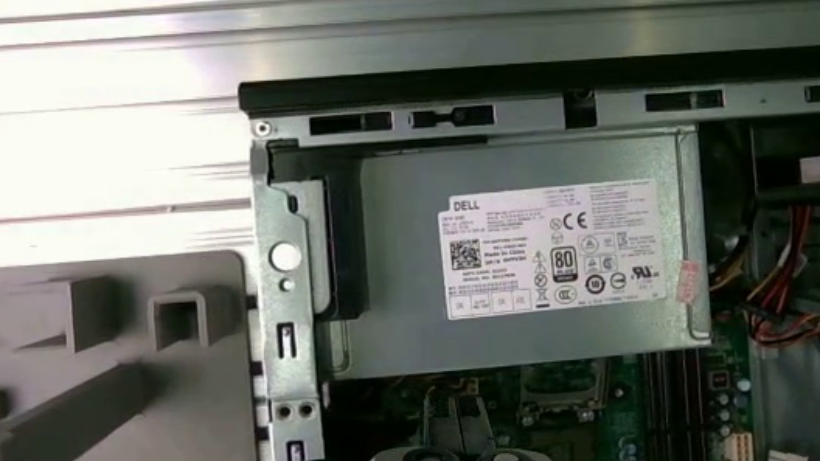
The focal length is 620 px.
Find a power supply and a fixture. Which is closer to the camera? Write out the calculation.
Power supply: at (525, 259), depth ≈ 21.4 cm
Fixture: at (92, 382), depth ≈ 31.6 cm
Comparison: 21.4 < 31.6
Closer: power supply
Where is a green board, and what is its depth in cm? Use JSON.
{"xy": [634, 412], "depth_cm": 35.9}
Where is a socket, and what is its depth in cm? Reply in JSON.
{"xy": [556, 385], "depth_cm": 35.5}
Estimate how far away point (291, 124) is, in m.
0.201
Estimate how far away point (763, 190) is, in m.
0.219
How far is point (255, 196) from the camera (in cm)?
19.6
